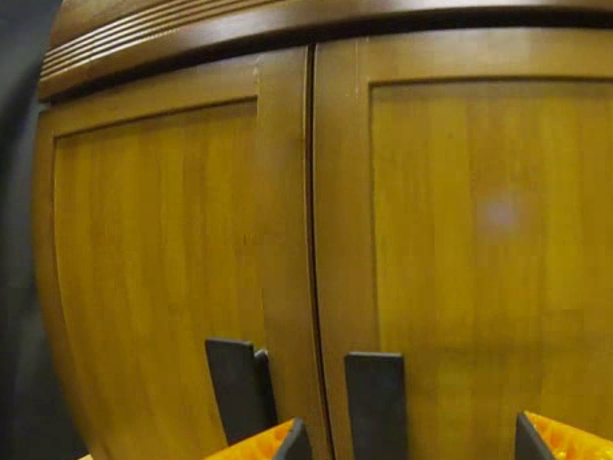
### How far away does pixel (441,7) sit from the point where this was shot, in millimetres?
around 190 millimetres

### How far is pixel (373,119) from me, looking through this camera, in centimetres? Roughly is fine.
around 22 centimetres

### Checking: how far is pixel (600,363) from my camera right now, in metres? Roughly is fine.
around 0.18 metres

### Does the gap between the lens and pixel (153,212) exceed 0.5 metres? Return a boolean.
false

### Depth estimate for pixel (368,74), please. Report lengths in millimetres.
around 214 millimetres

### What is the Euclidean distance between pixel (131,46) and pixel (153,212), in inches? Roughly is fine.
around 6 inches

